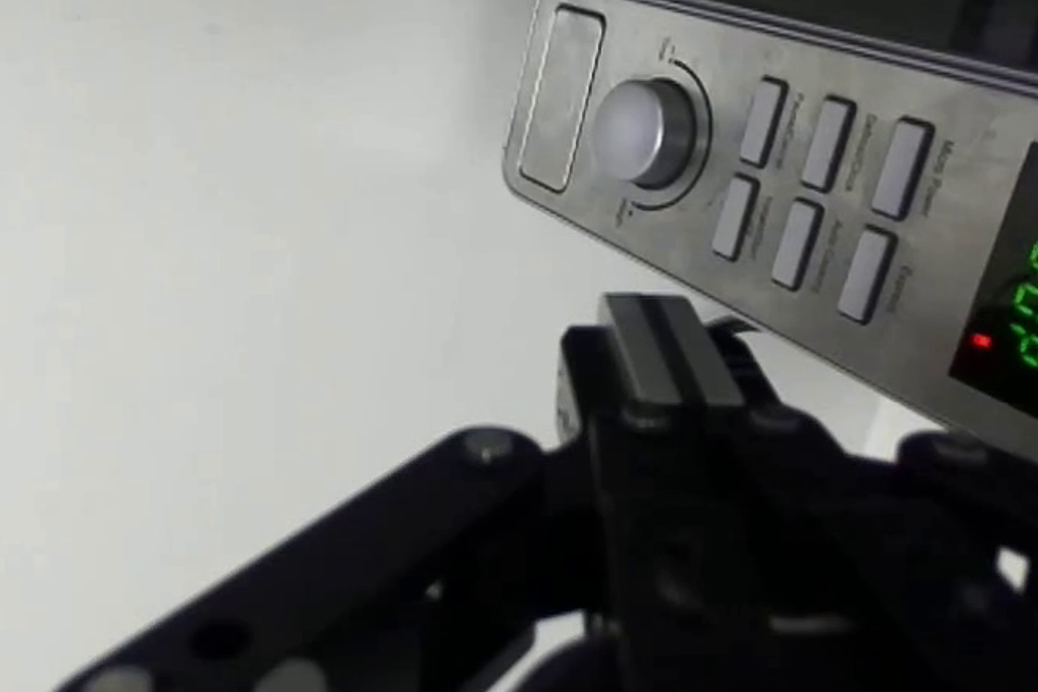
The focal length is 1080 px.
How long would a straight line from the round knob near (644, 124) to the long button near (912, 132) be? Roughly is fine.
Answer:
Around 3 inches.
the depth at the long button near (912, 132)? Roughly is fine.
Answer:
Around 10 inches.
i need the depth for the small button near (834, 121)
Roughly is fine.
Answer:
Around 11 inches.
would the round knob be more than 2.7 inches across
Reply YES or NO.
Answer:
NO.
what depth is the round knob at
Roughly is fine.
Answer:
Around 12 inches.
